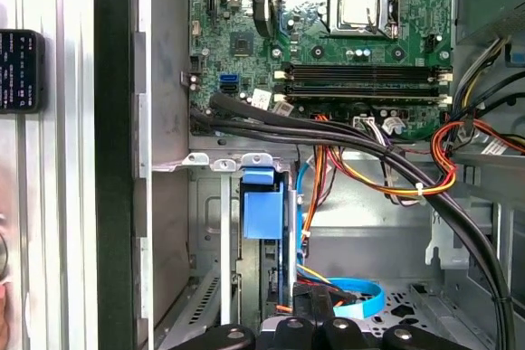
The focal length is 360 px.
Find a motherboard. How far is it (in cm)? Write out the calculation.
Position in the image: (310, 26)
Endpoints: (190, 35), (451, 37)
Apparent size = sqrt((451 - 190)^2 + (37 - 35)^2) = 261 px
Real size ≈ 24.3 cm
Depth = focal length * real size / apparent size = 360 * 24.3 / 261 = 33.5 cm
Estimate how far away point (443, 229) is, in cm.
29.7
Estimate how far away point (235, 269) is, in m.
0.206
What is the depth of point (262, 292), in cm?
20.5
